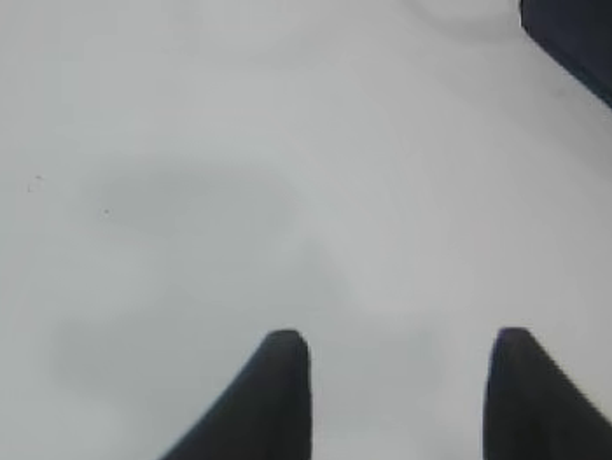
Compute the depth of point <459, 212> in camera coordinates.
Around 16.3 inches.
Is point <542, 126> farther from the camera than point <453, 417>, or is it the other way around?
Point <542, 126>.
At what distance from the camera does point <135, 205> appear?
It's 17.8 inches away.
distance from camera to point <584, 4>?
I'd say 15.9 inches.
